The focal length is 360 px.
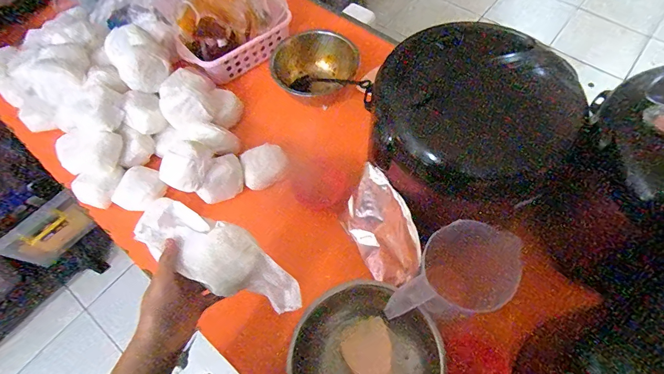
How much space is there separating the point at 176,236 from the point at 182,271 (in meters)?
0.046

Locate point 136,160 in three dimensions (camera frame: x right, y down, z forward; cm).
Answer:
(-37.2, -5.0, 69.0)

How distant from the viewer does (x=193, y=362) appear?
426 millimetres

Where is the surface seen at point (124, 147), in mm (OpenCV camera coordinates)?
(-388, -74, 677)

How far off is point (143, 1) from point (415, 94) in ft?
2.642

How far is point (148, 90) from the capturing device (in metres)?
0.743

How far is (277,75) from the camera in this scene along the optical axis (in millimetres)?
772

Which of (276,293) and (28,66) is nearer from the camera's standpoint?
(276,293)

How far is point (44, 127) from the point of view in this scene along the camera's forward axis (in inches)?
30.68

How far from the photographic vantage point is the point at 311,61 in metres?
0.772

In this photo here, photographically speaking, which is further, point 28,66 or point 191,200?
point 28,66

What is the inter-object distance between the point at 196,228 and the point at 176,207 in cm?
3.7

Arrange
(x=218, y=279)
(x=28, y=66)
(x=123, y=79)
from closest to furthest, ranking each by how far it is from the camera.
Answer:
(x=218, y=279) → (x=123, y=79) → (x=28, y=66)

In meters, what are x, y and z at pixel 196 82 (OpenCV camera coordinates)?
(-0.261, -0.201, 0.696)

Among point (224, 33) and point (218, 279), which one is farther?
point (224, 33)

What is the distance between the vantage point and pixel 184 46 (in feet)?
2.341

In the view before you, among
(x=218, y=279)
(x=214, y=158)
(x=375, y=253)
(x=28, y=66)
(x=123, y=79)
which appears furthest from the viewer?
(x=28, y=66)

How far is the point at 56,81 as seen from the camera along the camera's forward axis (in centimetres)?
76.9

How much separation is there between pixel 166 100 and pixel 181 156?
15.1 cm

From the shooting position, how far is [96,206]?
0.662 metres

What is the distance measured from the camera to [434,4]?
228.9 centimetres

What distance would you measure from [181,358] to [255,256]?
0.141m

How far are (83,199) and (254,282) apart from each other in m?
0.418
